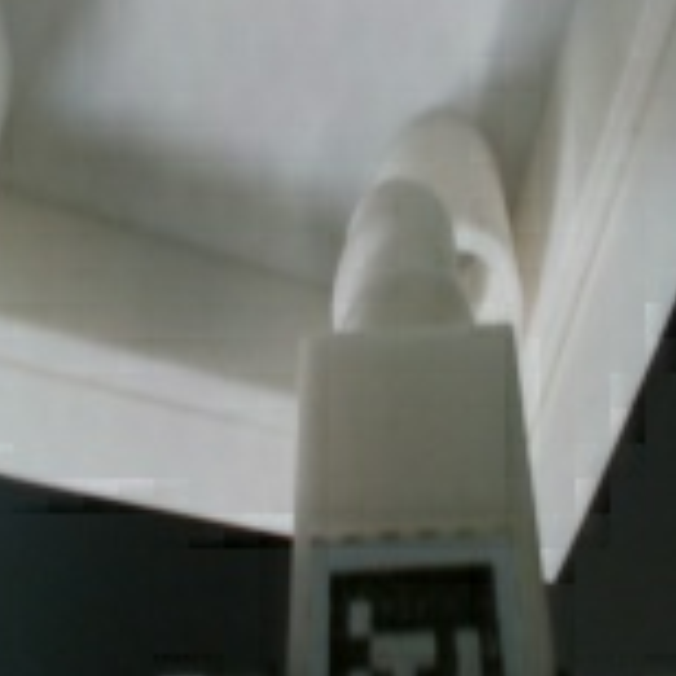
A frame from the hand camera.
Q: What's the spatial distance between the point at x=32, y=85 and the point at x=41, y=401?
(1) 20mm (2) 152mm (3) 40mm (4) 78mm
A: 3
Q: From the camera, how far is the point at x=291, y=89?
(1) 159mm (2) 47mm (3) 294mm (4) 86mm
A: 1
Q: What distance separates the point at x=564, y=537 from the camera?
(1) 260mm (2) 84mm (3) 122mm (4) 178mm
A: 4
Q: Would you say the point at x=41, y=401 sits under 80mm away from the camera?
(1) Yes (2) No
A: 2
